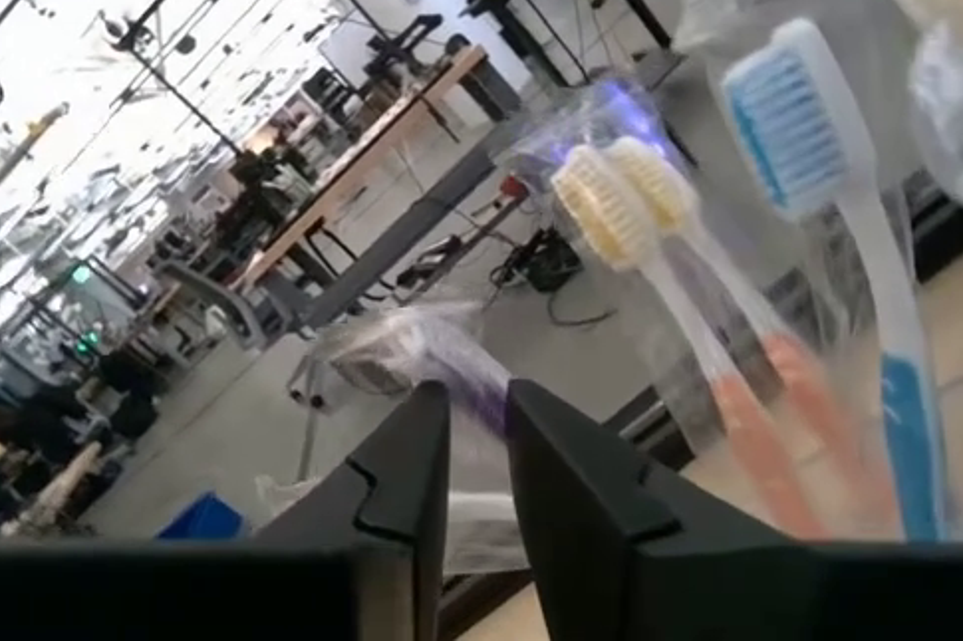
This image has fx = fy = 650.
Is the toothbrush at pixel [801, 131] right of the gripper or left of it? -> right
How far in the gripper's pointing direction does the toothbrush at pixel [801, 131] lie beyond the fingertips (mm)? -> 21 mm
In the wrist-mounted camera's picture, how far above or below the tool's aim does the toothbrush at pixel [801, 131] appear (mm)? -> 43 mm up
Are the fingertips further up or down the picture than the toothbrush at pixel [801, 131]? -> down
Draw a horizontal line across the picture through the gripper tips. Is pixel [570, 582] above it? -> no
